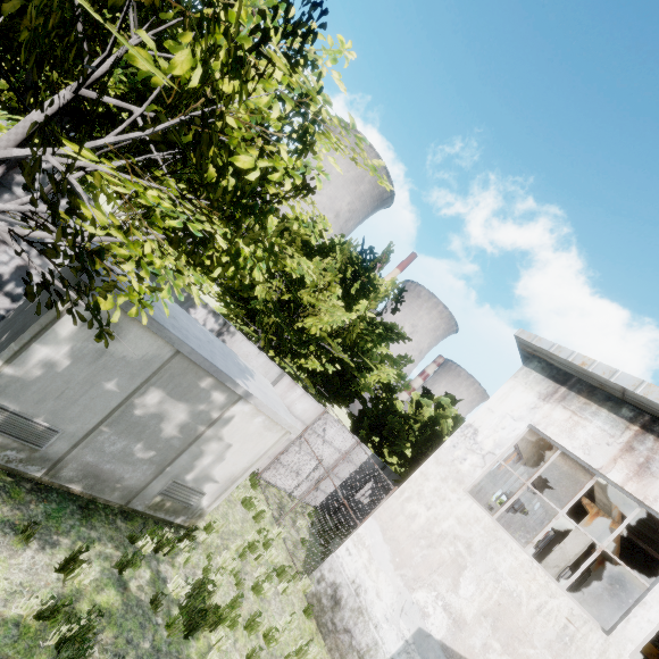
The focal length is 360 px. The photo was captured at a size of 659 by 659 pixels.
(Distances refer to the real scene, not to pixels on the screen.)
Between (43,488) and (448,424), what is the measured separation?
25114 mm

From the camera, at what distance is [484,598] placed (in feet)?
27.7

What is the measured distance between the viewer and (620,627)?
716 centimetres

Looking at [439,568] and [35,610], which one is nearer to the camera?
[35,610]

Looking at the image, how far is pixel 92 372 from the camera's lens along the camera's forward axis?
586 cm

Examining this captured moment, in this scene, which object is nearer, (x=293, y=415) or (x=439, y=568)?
(x=439, y=568)

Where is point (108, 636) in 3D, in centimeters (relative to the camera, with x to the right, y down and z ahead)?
(-323, 448, 525)

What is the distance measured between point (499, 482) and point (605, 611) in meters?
24.8

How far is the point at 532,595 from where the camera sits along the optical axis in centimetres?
806

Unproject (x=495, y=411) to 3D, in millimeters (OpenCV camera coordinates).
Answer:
(4936, 2448, 10864)

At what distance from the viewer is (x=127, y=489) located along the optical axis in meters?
7.15

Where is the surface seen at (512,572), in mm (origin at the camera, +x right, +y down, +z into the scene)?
(4242, 5619, 8462)

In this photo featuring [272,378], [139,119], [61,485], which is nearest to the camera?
[139,119]

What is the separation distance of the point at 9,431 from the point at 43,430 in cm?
43

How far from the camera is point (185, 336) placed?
21.8 feet

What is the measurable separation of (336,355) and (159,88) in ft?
34.8

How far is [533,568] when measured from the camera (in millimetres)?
8327

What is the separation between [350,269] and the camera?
48.8 ft

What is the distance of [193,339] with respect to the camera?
6.99 m

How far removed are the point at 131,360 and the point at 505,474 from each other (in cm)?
1371

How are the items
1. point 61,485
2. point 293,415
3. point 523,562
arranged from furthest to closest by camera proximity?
point 293,415, point 523,562, point 61,485

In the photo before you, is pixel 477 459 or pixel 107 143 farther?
pixel 477 459

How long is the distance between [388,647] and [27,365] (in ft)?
32.4
